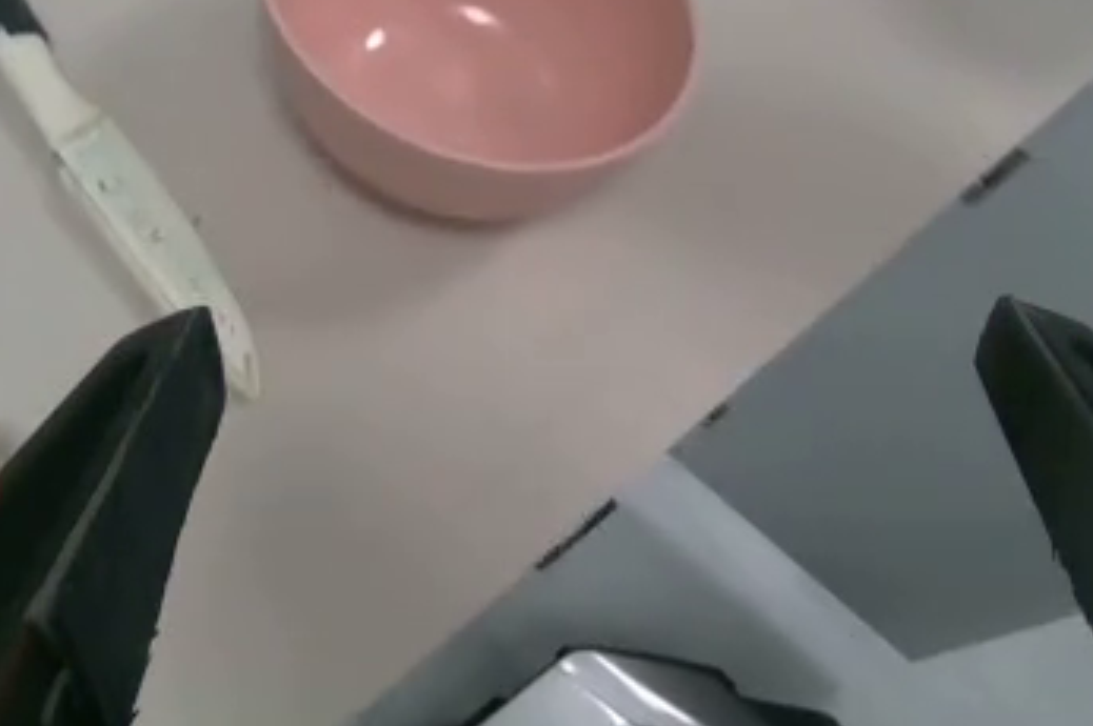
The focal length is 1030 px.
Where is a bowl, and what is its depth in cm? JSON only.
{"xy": [481, 20], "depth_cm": 39.8}
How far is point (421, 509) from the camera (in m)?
0.321
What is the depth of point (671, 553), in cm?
119.8
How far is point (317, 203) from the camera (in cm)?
36.3
